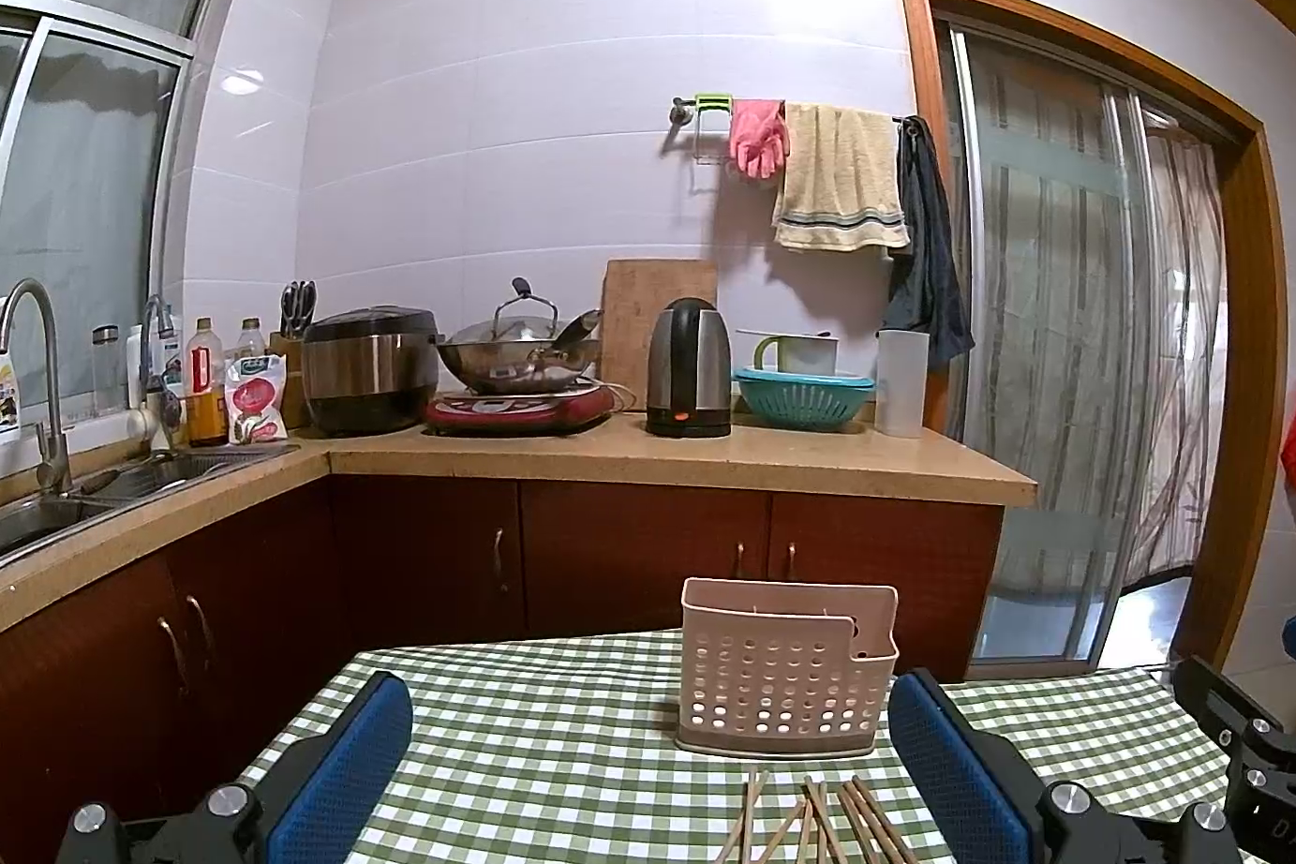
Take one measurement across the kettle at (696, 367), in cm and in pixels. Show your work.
True size ≈ 14.0 cm
Edges: (648, 367), (730, 367)
Apparent size = 730 - 648 = 82 px
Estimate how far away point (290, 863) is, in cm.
6.2
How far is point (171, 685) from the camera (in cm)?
51.6
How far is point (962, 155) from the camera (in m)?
1.145
